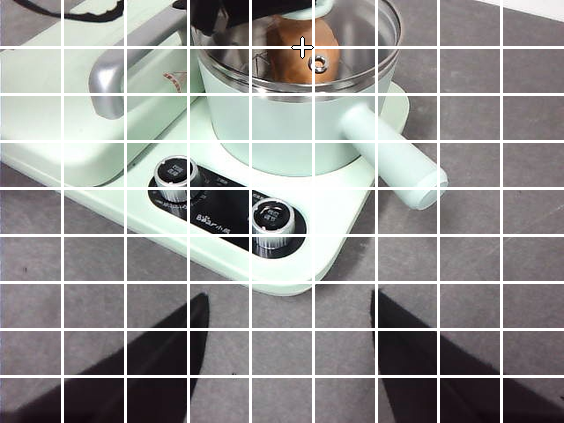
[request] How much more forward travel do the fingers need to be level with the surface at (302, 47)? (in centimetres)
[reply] Approx. 21.6 cm.
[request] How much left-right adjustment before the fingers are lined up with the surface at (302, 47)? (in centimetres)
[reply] Probably 0.9 cm to the right.
